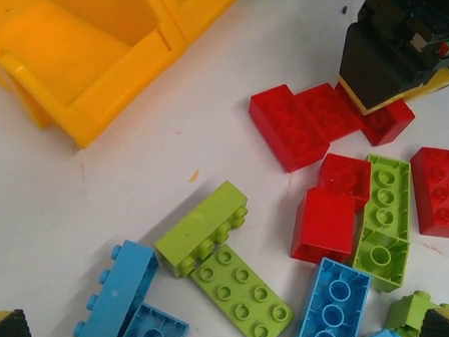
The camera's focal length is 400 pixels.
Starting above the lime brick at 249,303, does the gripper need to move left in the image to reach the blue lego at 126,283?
Yes.
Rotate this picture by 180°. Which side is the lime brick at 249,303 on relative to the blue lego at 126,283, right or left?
Left.
